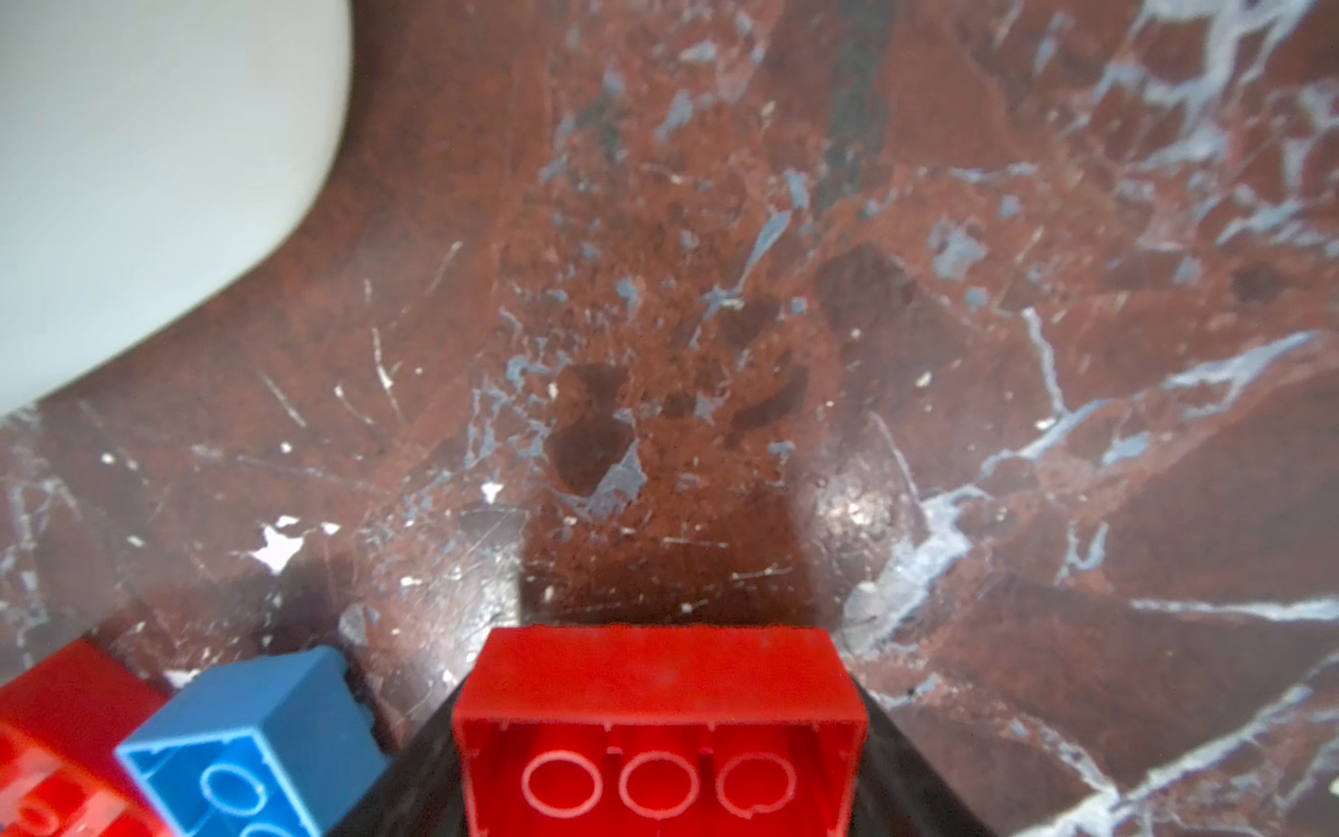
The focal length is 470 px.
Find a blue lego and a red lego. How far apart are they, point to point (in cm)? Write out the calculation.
Blue lego: pixel (258, 757), depth ≈ 9.4 cm
Red lego: pixel (625, 730), depth ≈ 7.7 cm
Offset in the image plane ≈ 7.6 cm
Depth offset = 9.4 − 7.7 = 1.7 cm
Straight-line distance = √(offset in the image plane² + depth offset²) = √(7.6² + 1.7²) = 7.8 cm
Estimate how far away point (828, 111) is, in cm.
7.2
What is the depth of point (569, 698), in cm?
7.5
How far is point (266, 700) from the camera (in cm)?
9.3
